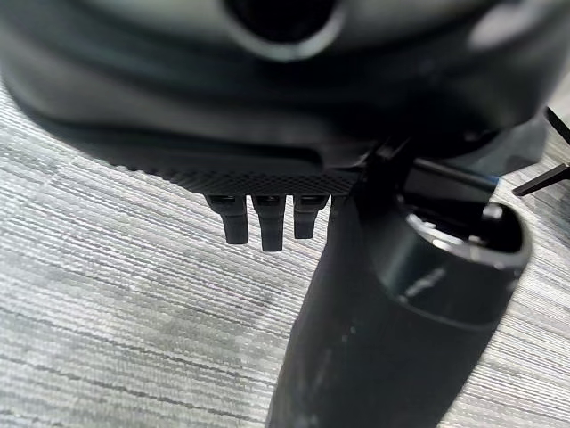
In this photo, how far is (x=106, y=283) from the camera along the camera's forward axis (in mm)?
192

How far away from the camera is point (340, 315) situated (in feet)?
0.225

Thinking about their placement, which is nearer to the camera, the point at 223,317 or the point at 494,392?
the point at 223,317

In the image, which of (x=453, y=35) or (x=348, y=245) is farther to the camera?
(x=348, y=245)

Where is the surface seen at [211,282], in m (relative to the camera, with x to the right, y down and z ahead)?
(-0.071, 0.046, 0.225)

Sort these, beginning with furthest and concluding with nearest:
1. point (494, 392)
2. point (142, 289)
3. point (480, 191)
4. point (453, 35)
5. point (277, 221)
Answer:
point (494, 392) → point (142, 289) → point (277, 221) → point (480, 191) → point (453, 35)

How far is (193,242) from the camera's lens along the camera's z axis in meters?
0.237

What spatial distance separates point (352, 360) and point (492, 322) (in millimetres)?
32

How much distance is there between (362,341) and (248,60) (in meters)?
0.062

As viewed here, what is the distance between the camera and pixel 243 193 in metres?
0.091

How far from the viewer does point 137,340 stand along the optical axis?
0.182m

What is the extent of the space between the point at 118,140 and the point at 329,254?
0.192ft

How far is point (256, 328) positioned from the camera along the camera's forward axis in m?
0.220

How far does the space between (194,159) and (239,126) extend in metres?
0.016

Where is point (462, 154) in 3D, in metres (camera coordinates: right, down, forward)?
(0.038, -0.016, 0.061)

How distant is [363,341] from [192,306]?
176mm

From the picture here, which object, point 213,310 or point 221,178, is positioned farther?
point 213,310

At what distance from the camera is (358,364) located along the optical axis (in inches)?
2.59

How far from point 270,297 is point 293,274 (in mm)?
35

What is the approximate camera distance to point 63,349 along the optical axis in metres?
0.163

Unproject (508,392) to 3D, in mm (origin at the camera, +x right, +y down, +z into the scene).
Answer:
(269, 210, 340)

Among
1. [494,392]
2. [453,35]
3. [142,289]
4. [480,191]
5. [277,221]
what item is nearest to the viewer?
[453,35]

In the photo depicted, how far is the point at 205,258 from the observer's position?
23.4 cm
